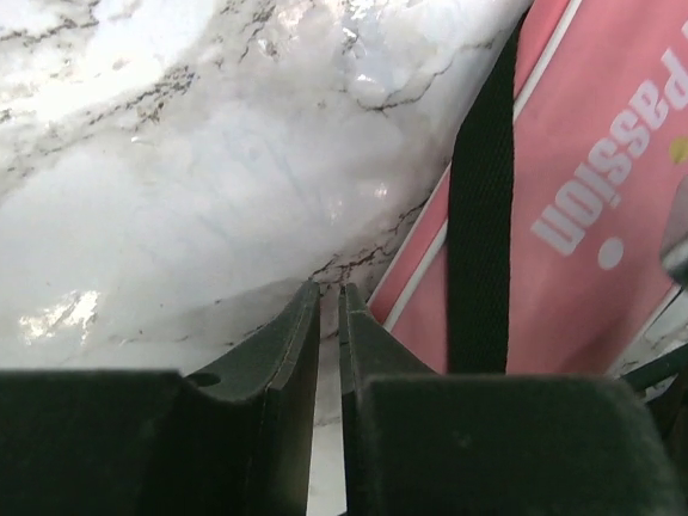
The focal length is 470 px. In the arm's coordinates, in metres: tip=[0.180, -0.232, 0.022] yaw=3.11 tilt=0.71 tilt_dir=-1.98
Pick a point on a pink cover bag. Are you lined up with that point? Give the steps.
Pink cover bag: pixel (621, 109)
Where the gripper would land, going straight down: (321, 284)
Error right in the image ~ 0.100 m
Error up in the image ~ 0.058 m
Image right, in the arm's axes = (cos(yaw), sin(yaw)) = (cos(3.11), sin(3.11)) = (-1.000, 0.032)
Image up, in the arm's axes = (-sin(yaw), cos(yaw)) = (-0.032, -1.000)
Move = error right * image right + error up * image up = 0.100 * (-1.000, 0.032) + 0.058 * (-0.032, -1.000) = (-0.102, -0.055) m
Goal = tip + move = (0.180, -0.232) + (-0.102, -0.055) = (0.078, -0.287) m
Length of the move = sqrt((-0.102)**2 + (-0.055)**2) = 0.116 m
Lined up (within 0.02 m)? 0.116 >= 0.02, so no
